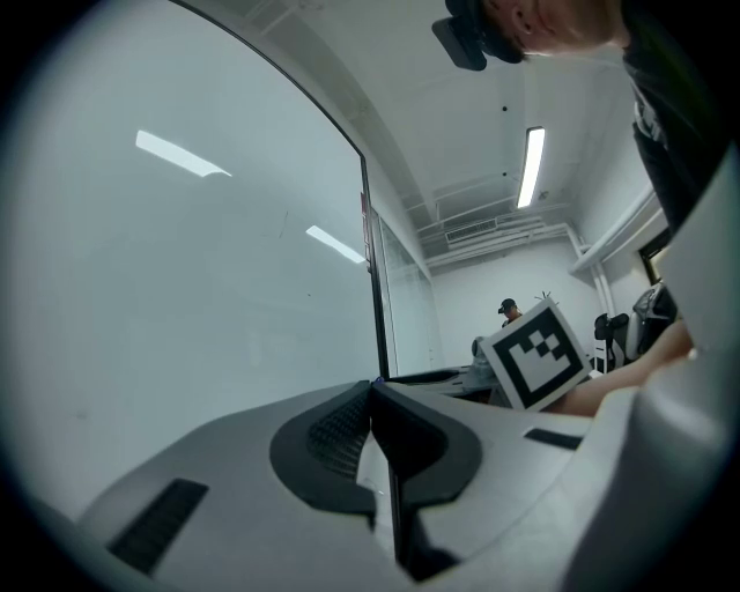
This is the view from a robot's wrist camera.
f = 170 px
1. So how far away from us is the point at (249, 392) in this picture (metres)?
0.09
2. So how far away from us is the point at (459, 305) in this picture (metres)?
3.05
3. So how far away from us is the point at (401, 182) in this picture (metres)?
2.27
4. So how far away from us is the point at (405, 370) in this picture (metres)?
1.28
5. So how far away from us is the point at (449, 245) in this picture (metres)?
2.95
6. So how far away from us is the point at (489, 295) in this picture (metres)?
2.84
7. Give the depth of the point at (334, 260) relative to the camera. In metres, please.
0.20
